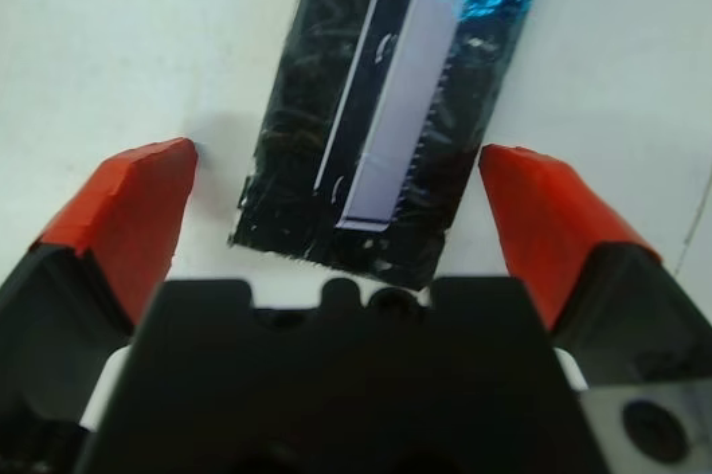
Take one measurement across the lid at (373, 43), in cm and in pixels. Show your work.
Real size: about 5.4 cm
Opposite edges: (293, 20), (500, 80)
Apparent size = sqrt((500 - 293)^2 + (80 - 20)^2) = 216 px
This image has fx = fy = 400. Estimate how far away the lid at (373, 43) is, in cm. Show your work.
Distance = focal length * real size / apparent size = 400 * 5.4 / 216 = 10.0 cm
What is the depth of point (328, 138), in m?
0.101
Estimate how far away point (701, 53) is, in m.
0.136
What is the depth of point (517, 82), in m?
0.129
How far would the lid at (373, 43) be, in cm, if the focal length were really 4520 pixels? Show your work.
Distance = focal length * real size / apparent size = 4520 * 5.4 / 216 = 113.0 cm
